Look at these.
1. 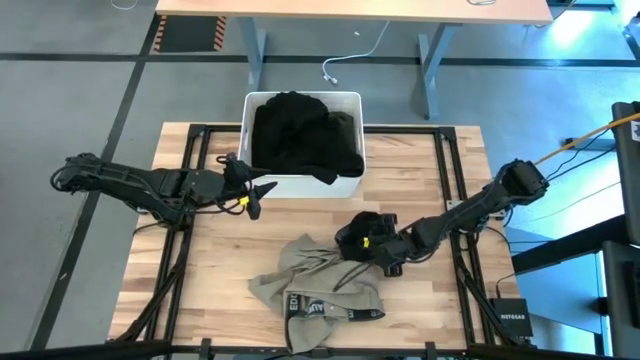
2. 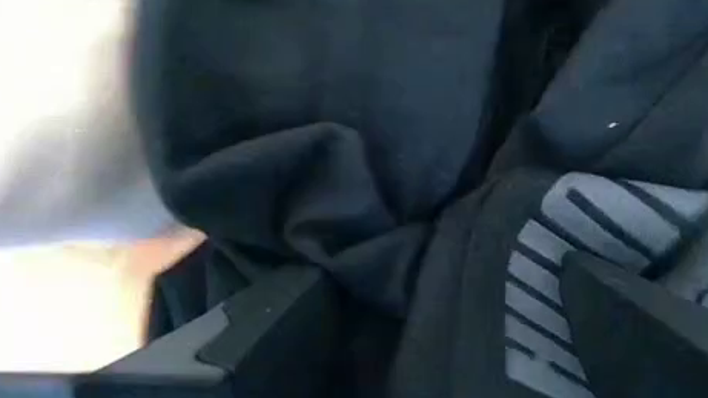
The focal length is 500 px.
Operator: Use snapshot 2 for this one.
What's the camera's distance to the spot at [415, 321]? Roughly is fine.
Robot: 0.10 meters
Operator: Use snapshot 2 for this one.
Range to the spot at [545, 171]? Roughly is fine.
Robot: 0.10 meters
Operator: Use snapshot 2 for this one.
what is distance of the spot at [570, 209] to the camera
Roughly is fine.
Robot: 0.09 meters
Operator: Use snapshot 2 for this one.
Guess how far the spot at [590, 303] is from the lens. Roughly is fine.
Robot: 0.09 meters
